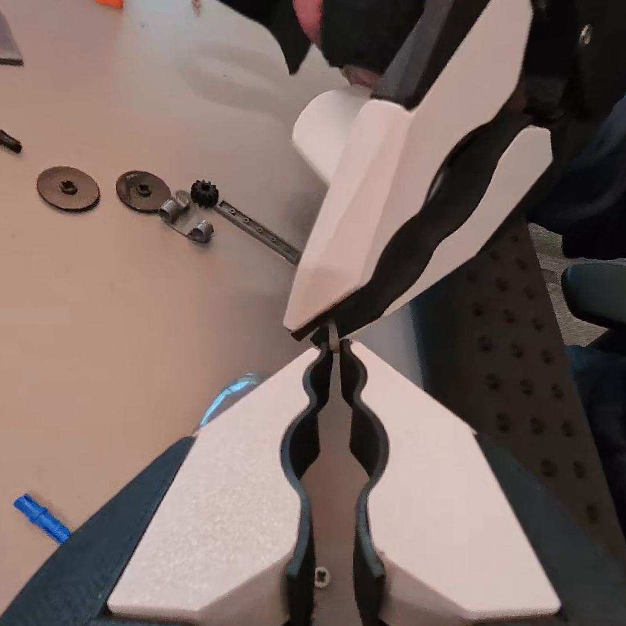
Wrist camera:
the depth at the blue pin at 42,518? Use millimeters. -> About 146 mm.
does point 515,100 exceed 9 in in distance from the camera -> Nope.
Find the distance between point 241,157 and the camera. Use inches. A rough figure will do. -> About 11 in.
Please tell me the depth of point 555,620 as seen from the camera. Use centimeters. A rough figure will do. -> About 5 cm.
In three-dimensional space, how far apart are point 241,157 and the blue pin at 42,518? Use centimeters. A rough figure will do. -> About 20 cm.
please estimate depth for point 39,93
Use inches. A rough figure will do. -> About 10 in.
